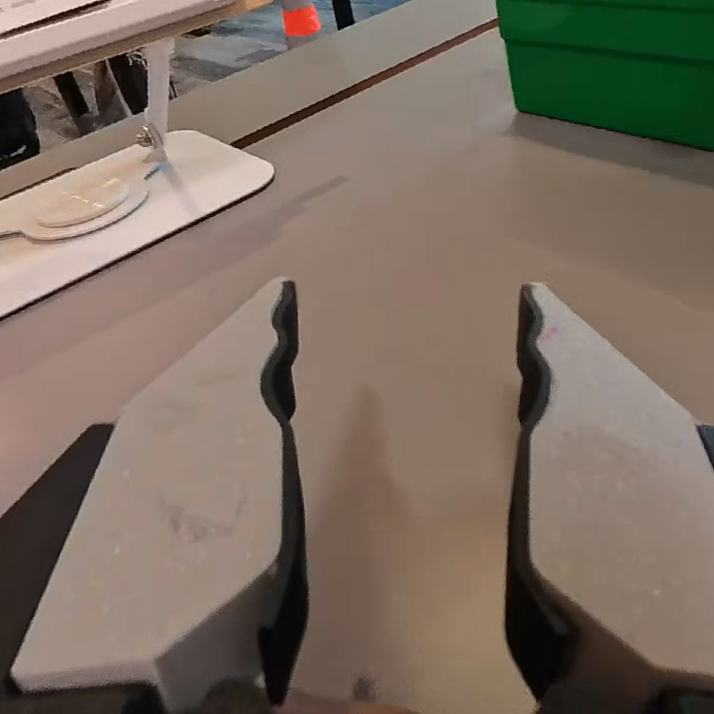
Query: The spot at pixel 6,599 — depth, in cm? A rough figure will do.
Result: 7 cm
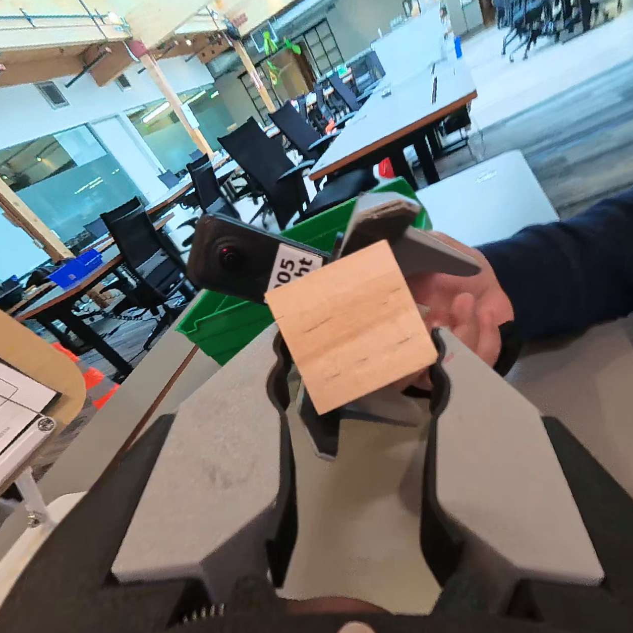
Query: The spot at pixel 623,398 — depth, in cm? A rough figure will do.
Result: 24 cm
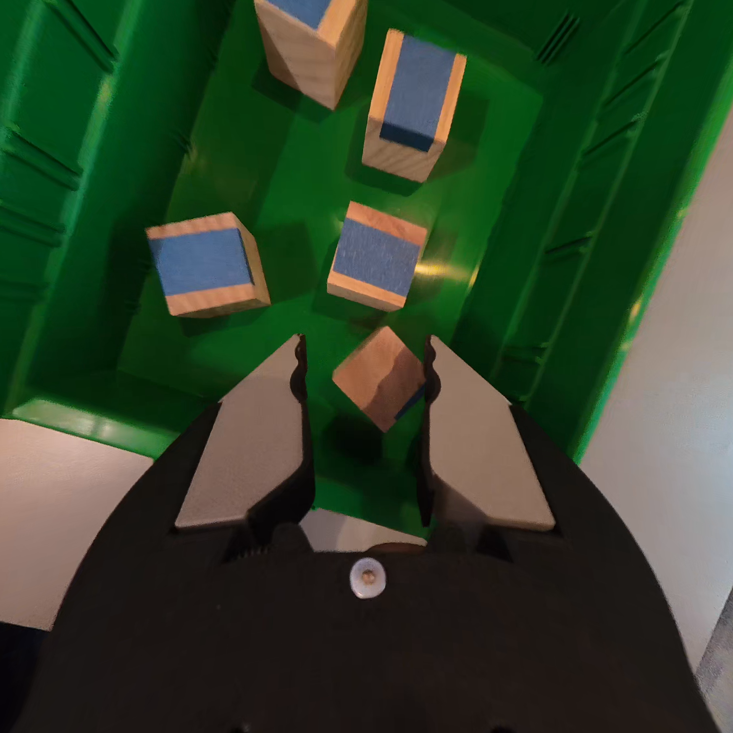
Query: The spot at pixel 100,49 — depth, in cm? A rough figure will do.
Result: 11 cm
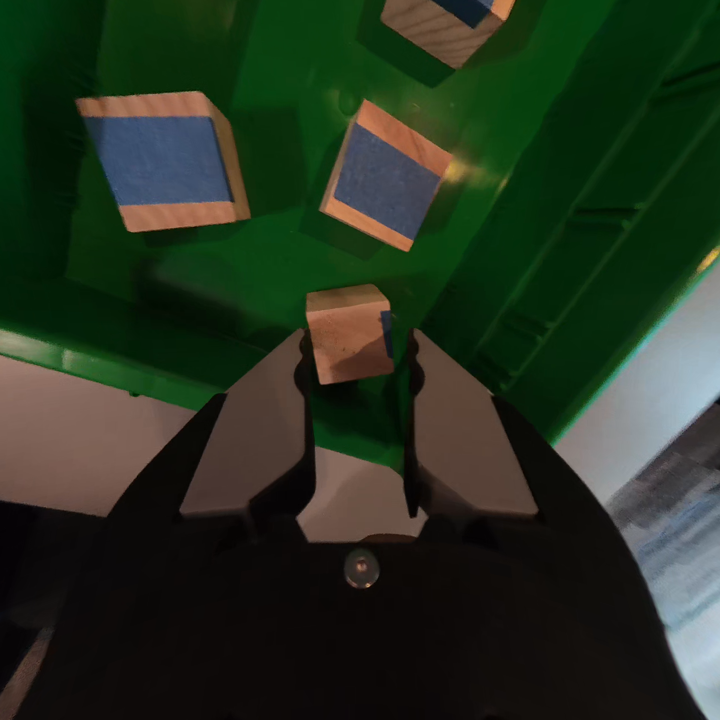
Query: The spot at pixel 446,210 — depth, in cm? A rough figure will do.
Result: 16 cm
